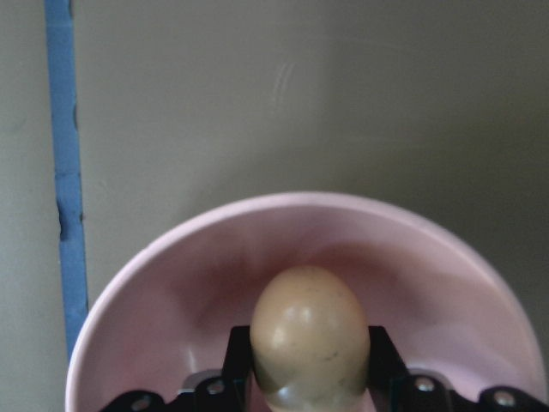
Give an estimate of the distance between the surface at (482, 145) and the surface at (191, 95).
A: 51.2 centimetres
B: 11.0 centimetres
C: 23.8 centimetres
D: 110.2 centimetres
B

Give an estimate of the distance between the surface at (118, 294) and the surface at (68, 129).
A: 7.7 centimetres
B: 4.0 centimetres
A

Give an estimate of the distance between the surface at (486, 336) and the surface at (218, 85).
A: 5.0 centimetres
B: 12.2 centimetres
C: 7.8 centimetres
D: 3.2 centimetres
B

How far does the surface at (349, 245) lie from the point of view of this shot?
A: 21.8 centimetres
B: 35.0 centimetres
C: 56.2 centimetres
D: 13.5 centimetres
D

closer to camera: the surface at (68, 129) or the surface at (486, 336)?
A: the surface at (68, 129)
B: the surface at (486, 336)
B

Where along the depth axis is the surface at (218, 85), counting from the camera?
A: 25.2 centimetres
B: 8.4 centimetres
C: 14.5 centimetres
C

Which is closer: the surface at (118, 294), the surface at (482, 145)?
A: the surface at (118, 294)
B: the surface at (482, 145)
A

